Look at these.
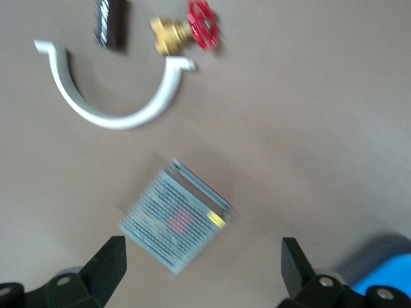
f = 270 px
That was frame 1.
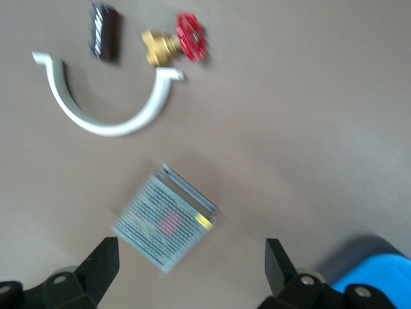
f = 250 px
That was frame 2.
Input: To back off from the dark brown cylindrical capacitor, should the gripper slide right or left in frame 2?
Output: right
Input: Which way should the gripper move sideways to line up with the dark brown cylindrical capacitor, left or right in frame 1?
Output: left
